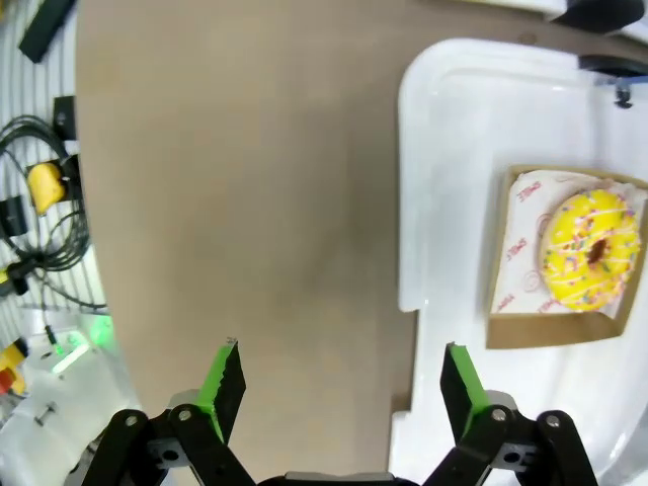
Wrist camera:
### Can you estimate how far the yellow donut at (589,250) is from the brown card holder at (527,328)?
8.0 centimeters

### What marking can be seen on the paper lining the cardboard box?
Repeated red printed lettering

### From where this photo was taken, how far away is the spot at pixel (257,200)?
25.7 centimeters

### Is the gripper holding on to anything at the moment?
No, nothing

### Need depth of the brown card holder at (527,328) from the camera.
25.5 centimeters

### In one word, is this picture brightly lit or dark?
Bright

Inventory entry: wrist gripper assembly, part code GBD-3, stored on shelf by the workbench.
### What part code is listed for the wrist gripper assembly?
The listed part code is GBD-3.

### In this picture, how far from the camera is the yellow donut at (589,250)?
21.4 centimeters

